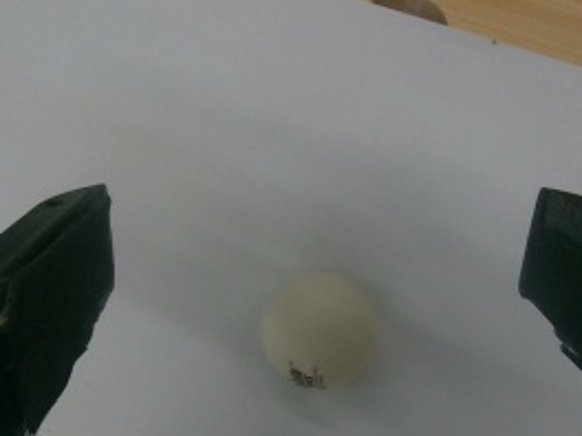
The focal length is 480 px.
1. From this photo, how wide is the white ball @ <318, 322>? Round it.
~0.04 meters.
